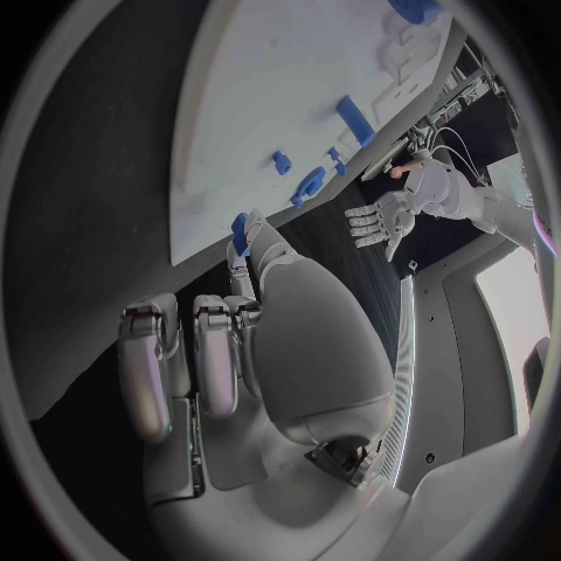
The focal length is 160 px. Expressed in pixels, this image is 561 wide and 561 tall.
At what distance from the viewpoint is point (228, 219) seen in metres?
0.19

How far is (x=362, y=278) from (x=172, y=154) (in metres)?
1.66

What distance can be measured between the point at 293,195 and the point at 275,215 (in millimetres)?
67

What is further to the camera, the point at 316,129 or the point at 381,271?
the point at 381,271

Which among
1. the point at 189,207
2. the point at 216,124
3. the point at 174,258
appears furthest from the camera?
the point at 174,258

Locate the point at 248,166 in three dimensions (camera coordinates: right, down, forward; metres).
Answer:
(-0.021, -0.069, 0.107)

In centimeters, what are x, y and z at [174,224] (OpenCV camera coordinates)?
(-9.1, -4.0, 12.1)

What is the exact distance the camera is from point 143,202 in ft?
0.27

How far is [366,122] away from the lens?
9.0 cm

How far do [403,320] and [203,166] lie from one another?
113.27 inches

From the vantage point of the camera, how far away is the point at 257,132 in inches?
3.28

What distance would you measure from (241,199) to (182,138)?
4.20 inches

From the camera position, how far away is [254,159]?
105 mm

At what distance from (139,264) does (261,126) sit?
0.15m

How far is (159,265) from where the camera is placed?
0.16 meters

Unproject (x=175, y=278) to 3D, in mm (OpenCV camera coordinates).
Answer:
(-156, -2, 217)

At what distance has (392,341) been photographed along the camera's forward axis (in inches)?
62.32

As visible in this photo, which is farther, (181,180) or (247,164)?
(247,164)

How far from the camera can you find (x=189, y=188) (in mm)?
84

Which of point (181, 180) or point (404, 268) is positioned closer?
point (181, 180)

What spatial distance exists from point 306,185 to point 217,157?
20.5 cm

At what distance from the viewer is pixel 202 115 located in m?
0.05

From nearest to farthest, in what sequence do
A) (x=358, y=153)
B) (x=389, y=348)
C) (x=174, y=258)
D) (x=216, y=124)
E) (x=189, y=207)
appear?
1. (x=216, y=124)
2. (x=189, y=207)
3. (x=174, y=258)
4. (x=358, y=153)
5. (x=389, y=348)
